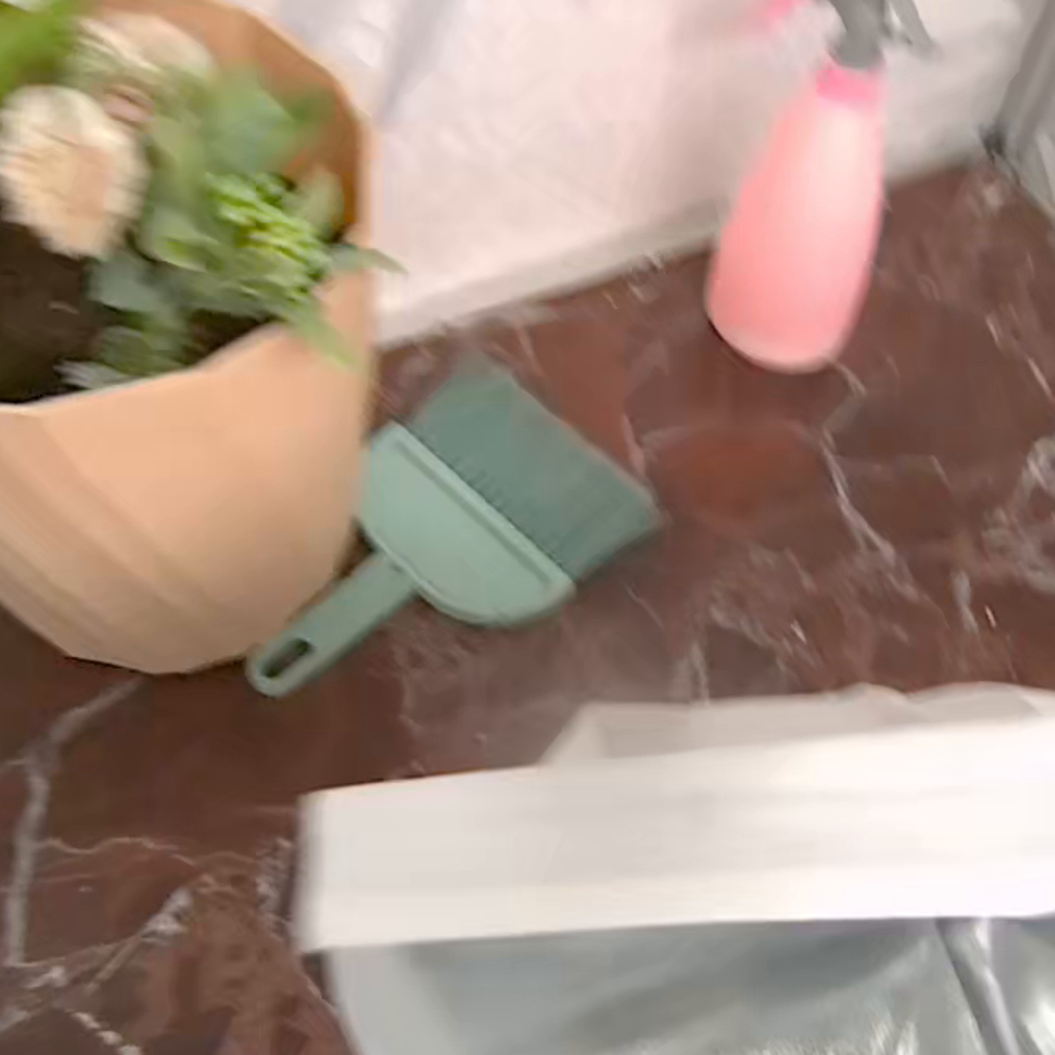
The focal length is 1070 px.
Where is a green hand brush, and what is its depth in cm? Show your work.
Pixel: (498, 508)
Opposite edges: (256, 686), (576, 434)
Apparent span = sqrt((576 - 256)^2 + (686 - 434)^2) = 407 px
Physical span ≈ 19.0 cm
Distance = focal length * physical span / apparent span = 1070 * 19.0 / 407 = 50.0 cm
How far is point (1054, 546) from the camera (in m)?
0.573
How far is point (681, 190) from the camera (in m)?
0.671
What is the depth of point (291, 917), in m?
0.414
